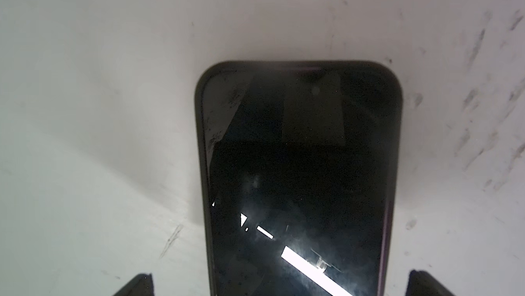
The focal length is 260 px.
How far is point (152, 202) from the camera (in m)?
0.116
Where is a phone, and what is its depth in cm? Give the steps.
Pixel: (299, 124)
Edge pixels: (204, 218), (391, 218)
Size in pixels = 391 - 204 = 187 px
Physical size ~ 7.8 cm
Distance from the camera = focal length * physical size / size in pixels = 260 * 7.8 / 187 = 10.8 cm
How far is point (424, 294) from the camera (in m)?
0.088
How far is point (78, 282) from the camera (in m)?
0.126
